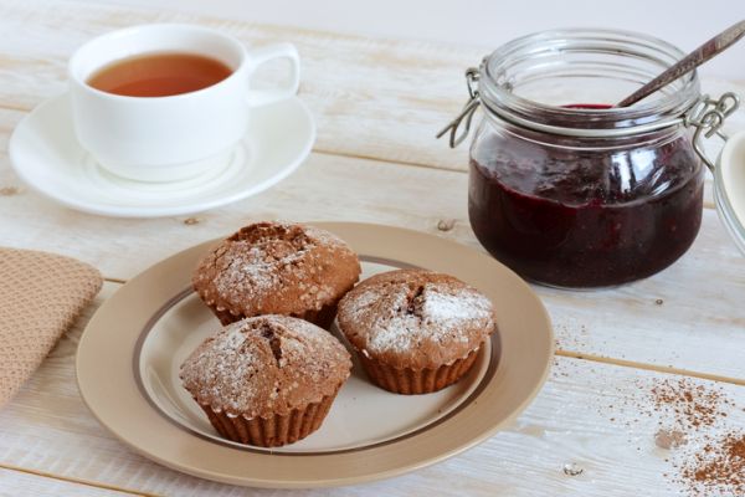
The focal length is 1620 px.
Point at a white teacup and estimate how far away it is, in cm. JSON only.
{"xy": [175, 116], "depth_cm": 82.3}
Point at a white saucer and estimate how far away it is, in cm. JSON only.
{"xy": [128, 198], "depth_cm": 83.8}
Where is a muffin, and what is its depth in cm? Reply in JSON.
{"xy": [267, 379], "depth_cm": 65.7}
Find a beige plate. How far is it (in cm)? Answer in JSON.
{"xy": [356, 413], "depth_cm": 68.8}
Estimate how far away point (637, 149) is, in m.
0.737
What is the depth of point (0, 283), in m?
0.756
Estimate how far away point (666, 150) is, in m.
0.748
